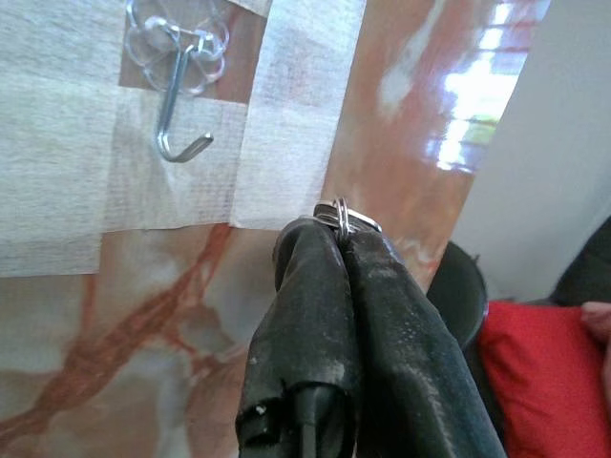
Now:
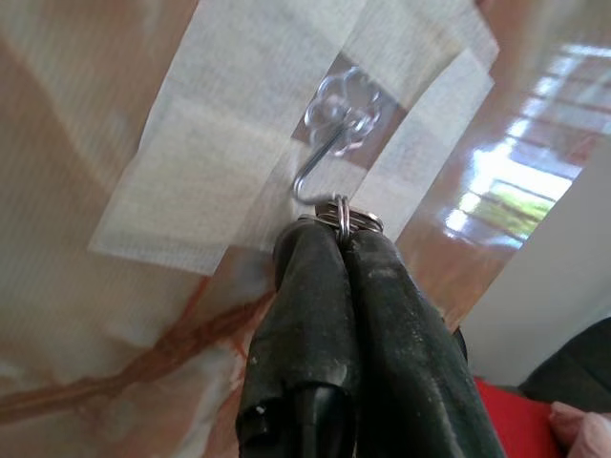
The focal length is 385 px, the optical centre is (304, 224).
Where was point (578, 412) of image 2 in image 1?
[608, 307]
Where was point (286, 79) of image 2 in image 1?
[74, 11]
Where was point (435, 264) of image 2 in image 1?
[391, 193]
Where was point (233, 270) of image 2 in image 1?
[123, 259]
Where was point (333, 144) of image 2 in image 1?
[180, 79]
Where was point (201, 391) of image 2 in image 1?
[156, 398]
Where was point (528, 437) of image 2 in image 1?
[567, 341]
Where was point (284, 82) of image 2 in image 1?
[73, 15]
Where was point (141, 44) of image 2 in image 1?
out of view
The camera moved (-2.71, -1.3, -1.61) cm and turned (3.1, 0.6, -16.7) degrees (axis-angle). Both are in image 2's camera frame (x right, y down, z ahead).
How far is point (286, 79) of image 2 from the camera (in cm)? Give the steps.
Same point in image 1: (74, 11)
Lens distortion: small
Corrected for the turn = (74, 11) rotated by (-3.1, -0.6, 16.7) degrees = (142, -19)
Disparity in x = 142 - 286 = -144 px
Pixels from centre = 142 - 304 = -162 px
Depth = (focal length * move right - pixels from centre * move ahead) / disparity = (385 * (-2.71) - (-162) * (-1.61)) / (-144) = (-1043.35 - 260.82) / (-144) = -1304.17 / (-144) = 9.1 cm
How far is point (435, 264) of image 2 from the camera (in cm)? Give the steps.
Same point in image 1: (391, 193)
Lens distortion: small
Corrected for the turn = (391, 193) rotated by (-3.1, -0.6, 16.7) degrees = (389, 239)
Disparity in x = 389 - 435 = -46 px
Pixels from centre = 389 - 304 = 85 px
Depth = (focal length * move right - pixels from centre * move ahead) / disparity = (385 * (-2.71) - 85 * (-1.61)) / (-46) = (-1043.35 - (-136.85)) / (-46) = -906.5 / (-46) = 19.7 cm
